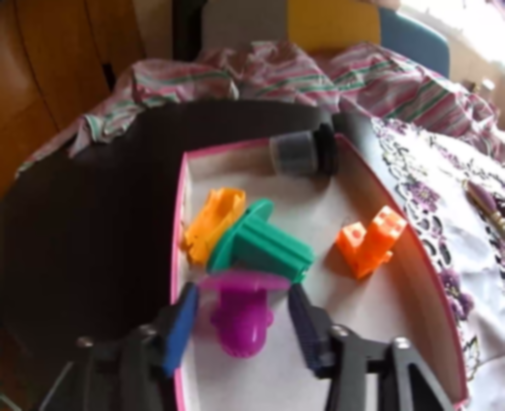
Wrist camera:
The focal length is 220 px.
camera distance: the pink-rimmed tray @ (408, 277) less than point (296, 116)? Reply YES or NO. YES
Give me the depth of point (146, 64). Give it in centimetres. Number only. 53.0
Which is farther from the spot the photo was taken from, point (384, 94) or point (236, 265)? point (384, 94)
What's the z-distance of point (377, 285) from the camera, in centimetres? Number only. 15.0
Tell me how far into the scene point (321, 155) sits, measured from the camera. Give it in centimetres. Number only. 21.0
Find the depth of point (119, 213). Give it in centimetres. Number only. 23.1
